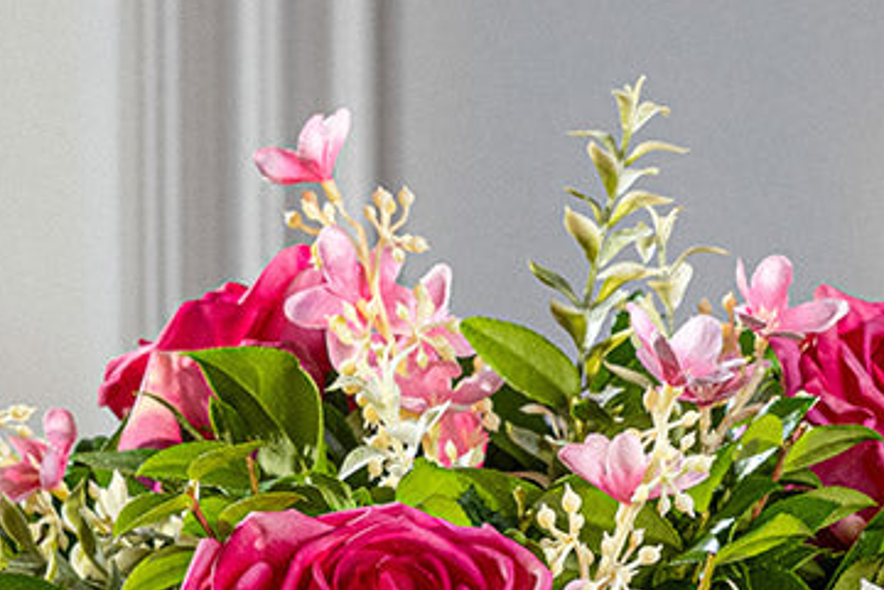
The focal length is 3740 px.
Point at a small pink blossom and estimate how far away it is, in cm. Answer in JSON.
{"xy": [632, 465], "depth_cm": 66.5}
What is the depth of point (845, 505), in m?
0.715
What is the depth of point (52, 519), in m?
0.725
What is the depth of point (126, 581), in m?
0.698
